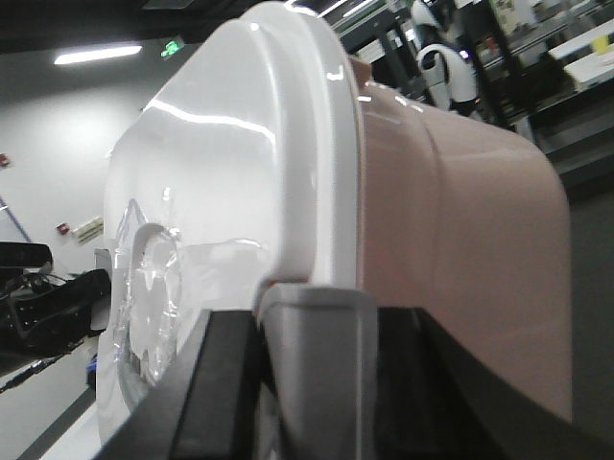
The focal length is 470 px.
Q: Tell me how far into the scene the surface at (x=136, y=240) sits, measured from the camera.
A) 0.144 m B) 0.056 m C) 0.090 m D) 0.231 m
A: D) 0.231 m
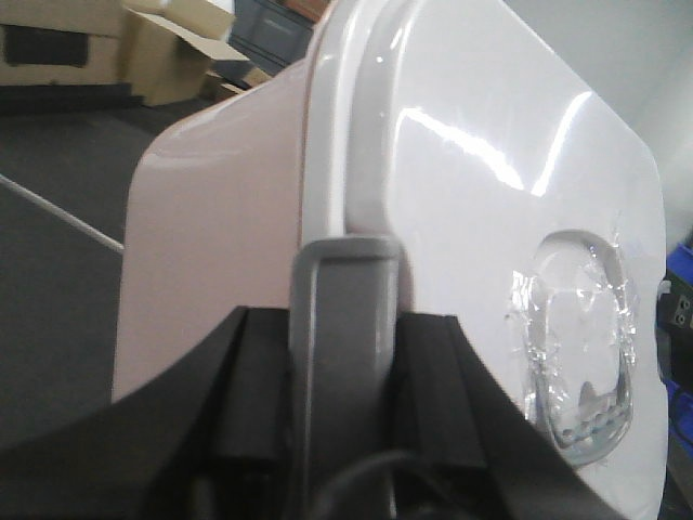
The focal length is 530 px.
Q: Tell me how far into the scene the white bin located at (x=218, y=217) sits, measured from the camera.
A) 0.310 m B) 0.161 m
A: B) 0.161 m
